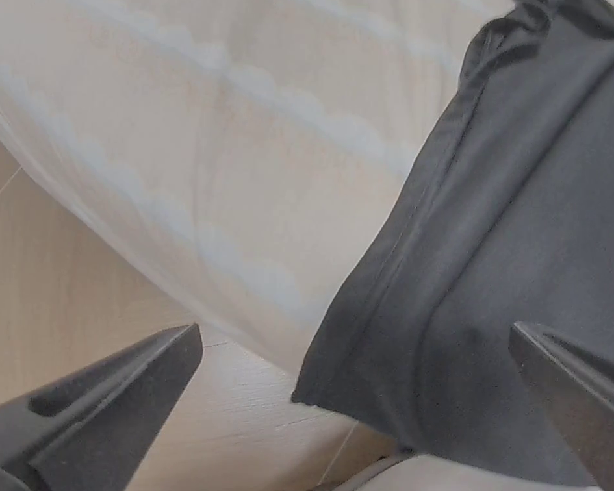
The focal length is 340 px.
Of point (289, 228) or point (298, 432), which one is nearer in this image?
point (289, 228)

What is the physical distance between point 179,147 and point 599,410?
169mm

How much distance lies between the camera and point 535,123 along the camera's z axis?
143 millimetres

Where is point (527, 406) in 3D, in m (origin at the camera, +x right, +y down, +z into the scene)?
(0.089, 0.073, 0.122)

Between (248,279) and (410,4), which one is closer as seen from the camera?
(248,279)

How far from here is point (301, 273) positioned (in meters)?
0.137

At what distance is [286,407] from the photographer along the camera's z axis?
1.687ft

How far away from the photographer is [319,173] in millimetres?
143

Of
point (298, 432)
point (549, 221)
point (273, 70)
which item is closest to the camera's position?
point (549, 221)

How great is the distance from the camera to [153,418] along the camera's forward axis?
0.274 feet

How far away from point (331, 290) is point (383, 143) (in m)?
0.069

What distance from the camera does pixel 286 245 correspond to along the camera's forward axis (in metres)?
0.139

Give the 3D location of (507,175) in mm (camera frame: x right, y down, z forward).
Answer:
(93, -30, 137)

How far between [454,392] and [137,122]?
7.32 inches

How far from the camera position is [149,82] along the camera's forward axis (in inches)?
6.03

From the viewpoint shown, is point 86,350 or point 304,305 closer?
point 304,305

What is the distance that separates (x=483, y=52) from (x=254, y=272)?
170 millimetres

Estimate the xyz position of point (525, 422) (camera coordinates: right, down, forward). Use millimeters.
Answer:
(89, 81, 122)

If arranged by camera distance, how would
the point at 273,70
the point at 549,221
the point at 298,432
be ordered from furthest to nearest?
the point at 298,432 > the point at 273,70 > the point at 549,221

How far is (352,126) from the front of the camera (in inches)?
5.81

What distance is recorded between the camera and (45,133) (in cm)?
16.4

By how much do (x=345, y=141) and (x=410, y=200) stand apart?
0.132ft

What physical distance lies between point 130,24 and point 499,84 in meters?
0.218
